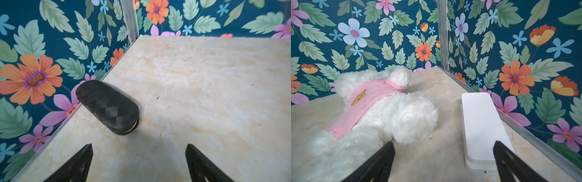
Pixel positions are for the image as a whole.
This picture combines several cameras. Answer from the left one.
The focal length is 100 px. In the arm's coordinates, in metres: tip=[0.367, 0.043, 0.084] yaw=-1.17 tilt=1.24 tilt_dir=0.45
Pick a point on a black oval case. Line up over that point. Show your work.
Black oval case: at (107, 107)
Where the gripper would land: (148, 165)
Gap right in the picture ≈ -0.069 m
Gap up in the picture ≈ 0.083 m
Picture right, in the arm's axes = (cos(yaw), sin(yaw)) = (cos(-1.17), sin(-1.17)) = (0.390, -0.921)
Picture up, in the arm's axes = (-sin(yaw), cos(yaw)) = (0.921, 0.390)
Move = gap right × picture right + gap up × picture up = -0.069 × (0.390, -0.921) + 0.083 × (0.921, 0.390) = (0.050, 0.096) m
Goal = tip + move = (0.367, 0.043) + (0.050, 0.096) = (0.417, 0.139) m
Length of the move = √(0.050² + 0.096²) = 0.108 m
Lined up before moving (within 0.02 m)? 0.108 ≥ 0.02, so no
